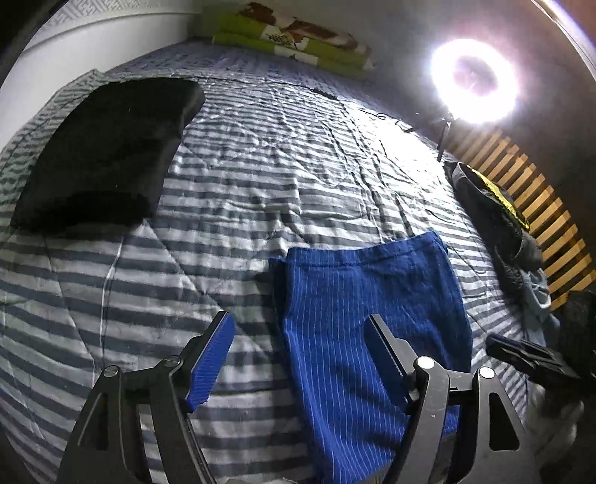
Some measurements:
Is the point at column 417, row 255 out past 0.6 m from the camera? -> Nope
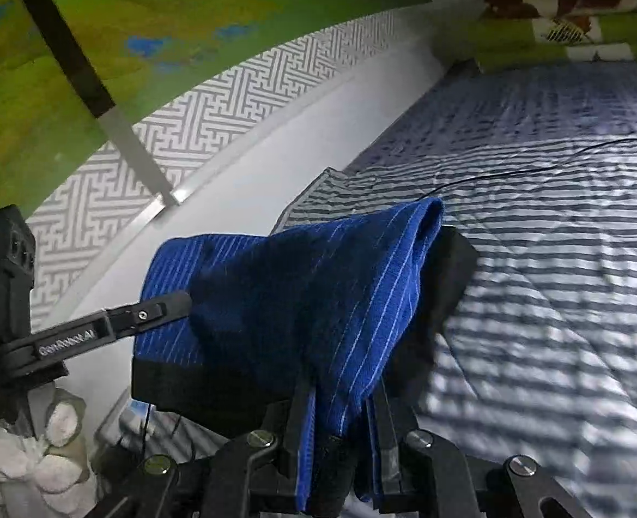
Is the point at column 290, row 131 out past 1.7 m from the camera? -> Nope
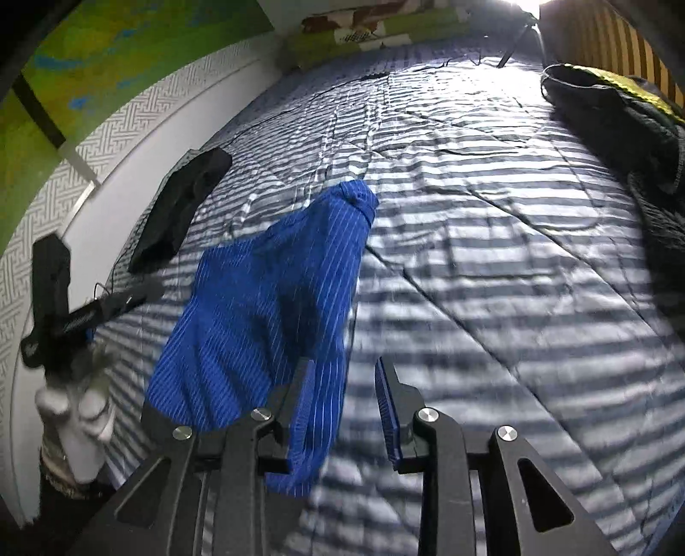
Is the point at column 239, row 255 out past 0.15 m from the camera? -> Yep
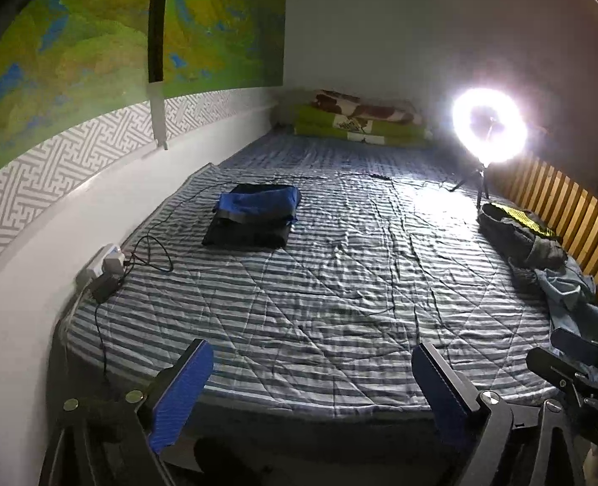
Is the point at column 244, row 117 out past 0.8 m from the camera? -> Yep
